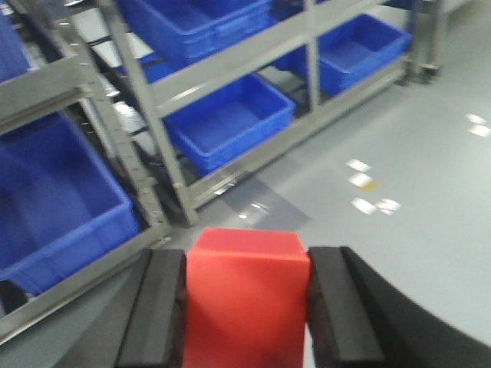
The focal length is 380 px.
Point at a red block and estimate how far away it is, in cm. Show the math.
Position in the image: (245, 294)
Endpoints: (186, 297), (307, 301)
Span in the image = sqrt((307 - 186)**2 + (301 - 297)**2) = 121 px
Physical span ~ 3.5 cm
Distance = focal length * physical span / span in the image = 380 * 3.5 / 121 = 11.0 cm
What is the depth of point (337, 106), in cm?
166.5
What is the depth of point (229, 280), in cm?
10.8
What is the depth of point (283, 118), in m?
1.443
